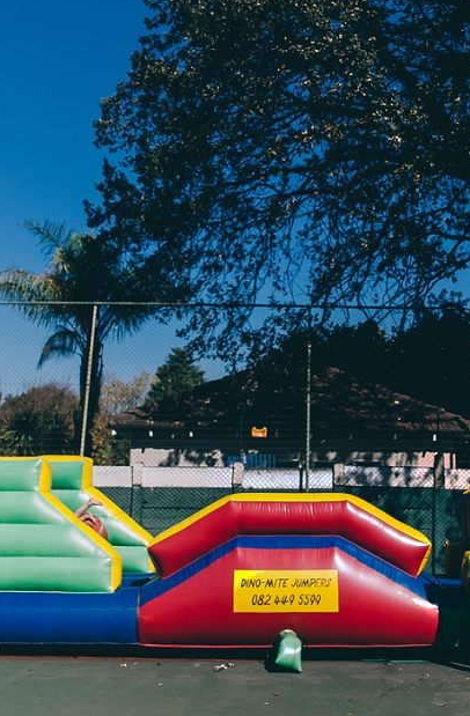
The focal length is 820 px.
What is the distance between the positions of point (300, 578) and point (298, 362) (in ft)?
14.3

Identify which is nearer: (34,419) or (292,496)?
(292,496)

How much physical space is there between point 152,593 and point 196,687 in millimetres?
1197

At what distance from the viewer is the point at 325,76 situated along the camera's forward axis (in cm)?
1267

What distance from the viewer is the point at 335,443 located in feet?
38.2

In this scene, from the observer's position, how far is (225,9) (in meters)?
12.5

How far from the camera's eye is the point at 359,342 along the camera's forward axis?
12.2 metres

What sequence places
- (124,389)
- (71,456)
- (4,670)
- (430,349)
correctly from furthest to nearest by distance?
(124,389)
(430,349)
(71,456)
(4,670)

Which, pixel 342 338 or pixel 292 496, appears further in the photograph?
pixel 342 338

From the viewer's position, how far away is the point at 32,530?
885 cm

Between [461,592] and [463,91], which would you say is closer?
[461,592]

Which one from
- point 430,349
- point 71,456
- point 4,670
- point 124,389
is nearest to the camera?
point 4,670

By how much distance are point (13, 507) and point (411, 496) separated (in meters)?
5.10

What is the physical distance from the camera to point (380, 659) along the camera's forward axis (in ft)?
27.3

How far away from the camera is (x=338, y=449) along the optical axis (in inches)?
452

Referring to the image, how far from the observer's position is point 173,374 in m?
12.7

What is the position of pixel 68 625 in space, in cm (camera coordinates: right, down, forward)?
(-157, 253, 842)

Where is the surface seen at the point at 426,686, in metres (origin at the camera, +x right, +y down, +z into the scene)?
(1.66, 2.80, 7.29)

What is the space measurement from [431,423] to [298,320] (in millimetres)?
2455

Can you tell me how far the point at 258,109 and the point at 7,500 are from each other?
7607 millimetres

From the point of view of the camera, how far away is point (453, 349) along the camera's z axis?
12.5 meters

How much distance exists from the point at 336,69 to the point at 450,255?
3.77m

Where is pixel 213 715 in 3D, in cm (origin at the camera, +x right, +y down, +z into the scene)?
(-14, 266, 658)
